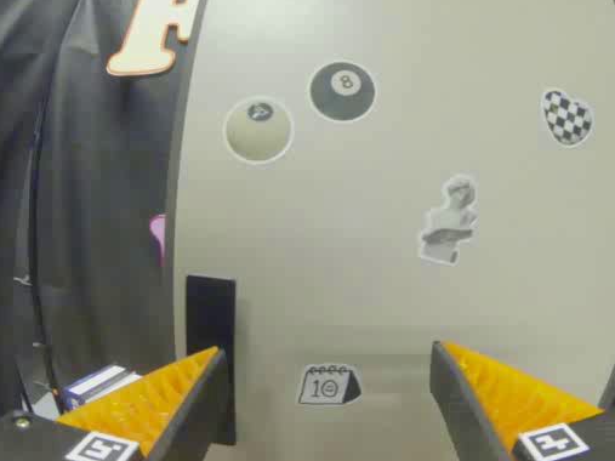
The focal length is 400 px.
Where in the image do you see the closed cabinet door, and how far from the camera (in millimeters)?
(409, 228), 255 millimeters

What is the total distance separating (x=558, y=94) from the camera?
0.24 m

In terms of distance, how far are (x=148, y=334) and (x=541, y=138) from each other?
32.48 inches

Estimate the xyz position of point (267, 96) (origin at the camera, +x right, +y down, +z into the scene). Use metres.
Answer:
(-0.028, -0.103, 0.254)

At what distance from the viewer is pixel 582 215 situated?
25.0cm

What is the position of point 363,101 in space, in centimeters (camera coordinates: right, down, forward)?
(3.7, -9.9, 25.2)

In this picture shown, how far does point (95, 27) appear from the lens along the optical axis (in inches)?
29.68

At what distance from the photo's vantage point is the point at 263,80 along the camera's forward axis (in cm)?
25.3

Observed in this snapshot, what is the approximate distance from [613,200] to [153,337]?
84.7 cm

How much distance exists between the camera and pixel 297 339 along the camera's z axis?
261mm

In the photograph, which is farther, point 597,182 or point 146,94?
point 146,94

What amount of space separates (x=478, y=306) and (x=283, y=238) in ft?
0.48

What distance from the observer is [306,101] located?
0.830 ft

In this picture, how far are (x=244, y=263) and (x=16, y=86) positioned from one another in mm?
870

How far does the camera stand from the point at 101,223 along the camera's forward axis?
782mm

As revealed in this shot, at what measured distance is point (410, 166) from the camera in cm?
25.3

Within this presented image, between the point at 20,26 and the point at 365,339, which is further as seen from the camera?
the point at 20,26

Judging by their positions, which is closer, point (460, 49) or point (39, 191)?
point (460, 49)
